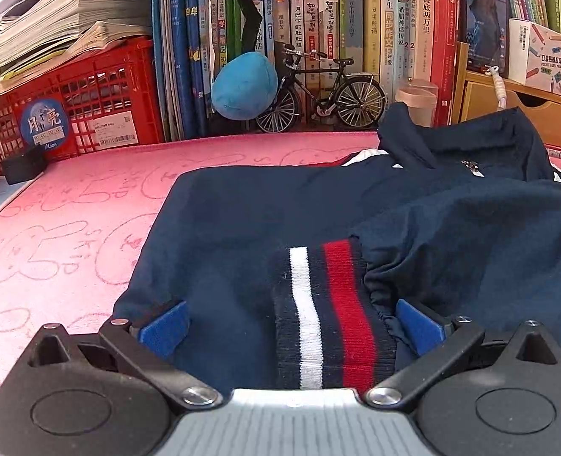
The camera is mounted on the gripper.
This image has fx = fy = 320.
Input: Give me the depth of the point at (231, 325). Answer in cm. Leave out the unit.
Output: 14
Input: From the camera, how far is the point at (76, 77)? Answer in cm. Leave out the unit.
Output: 30
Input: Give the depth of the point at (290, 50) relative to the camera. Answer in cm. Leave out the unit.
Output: 34
